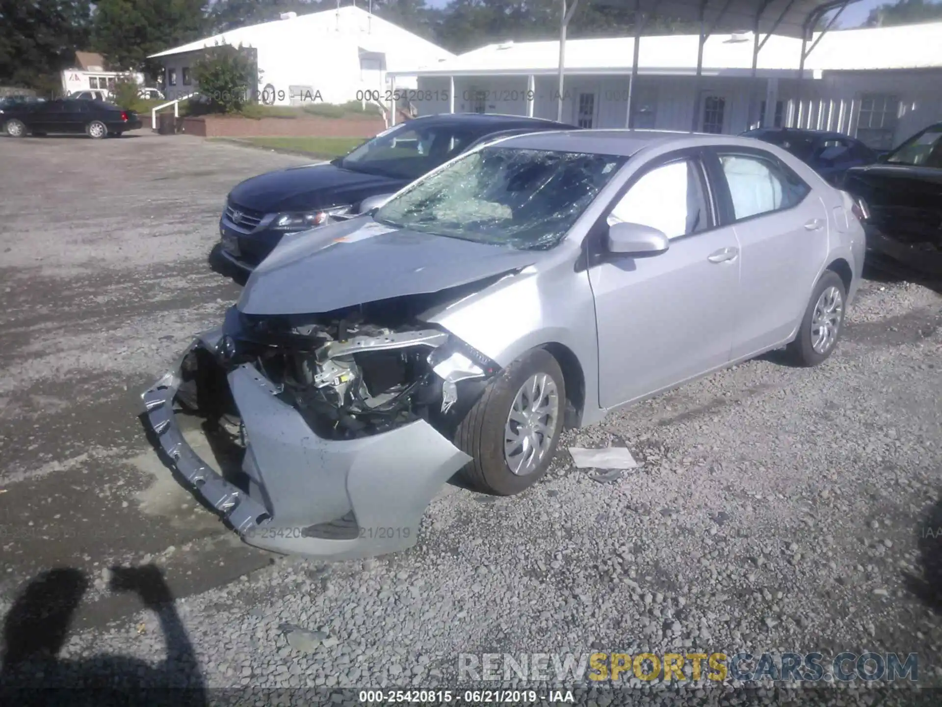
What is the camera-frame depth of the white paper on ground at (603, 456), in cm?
481.2
